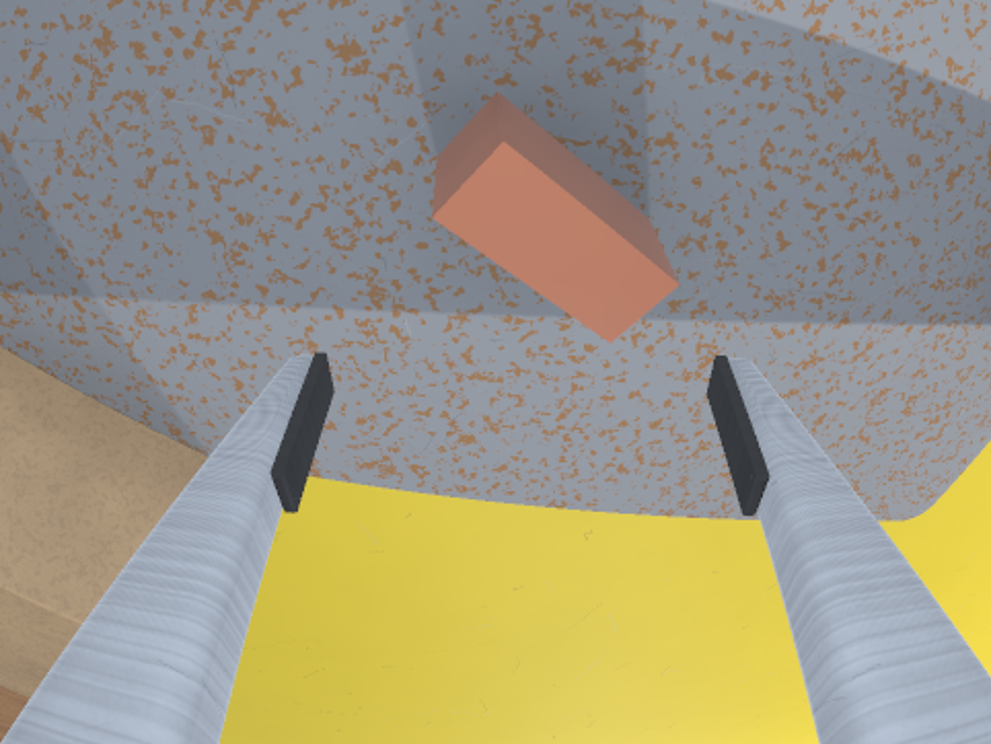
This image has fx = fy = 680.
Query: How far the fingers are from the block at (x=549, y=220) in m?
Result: approx 0.050 m
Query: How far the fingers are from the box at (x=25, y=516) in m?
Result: approx 0.175 m
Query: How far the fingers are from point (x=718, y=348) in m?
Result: approx 0.129 m
